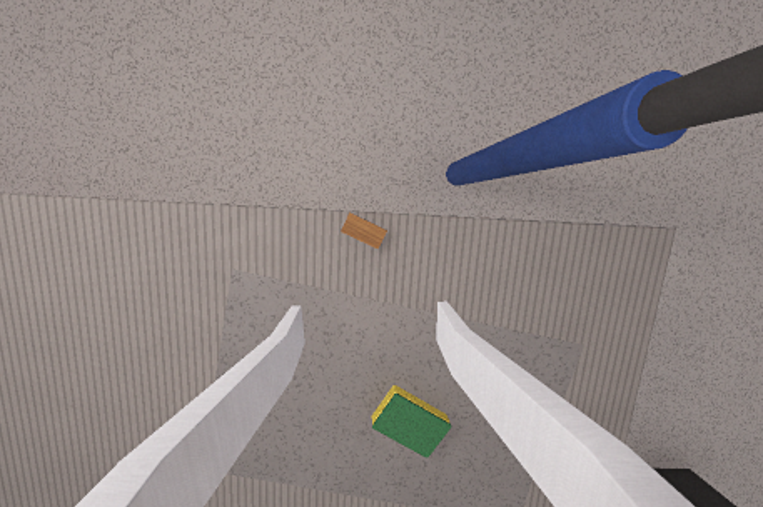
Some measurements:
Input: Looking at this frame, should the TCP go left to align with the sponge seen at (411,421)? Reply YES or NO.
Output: NO
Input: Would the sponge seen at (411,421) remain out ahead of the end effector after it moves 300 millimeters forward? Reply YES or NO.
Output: NO
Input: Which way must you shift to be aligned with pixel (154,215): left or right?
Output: Left
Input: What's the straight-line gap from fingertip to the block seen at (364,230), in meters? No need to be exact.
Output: 0.25 meters
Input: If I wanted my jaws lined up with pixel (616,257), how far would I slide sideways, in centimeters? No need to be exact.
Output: Right 34 centimeters
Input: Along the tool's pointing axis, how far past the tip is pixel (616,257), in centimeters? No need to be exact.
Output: 27 centimeters
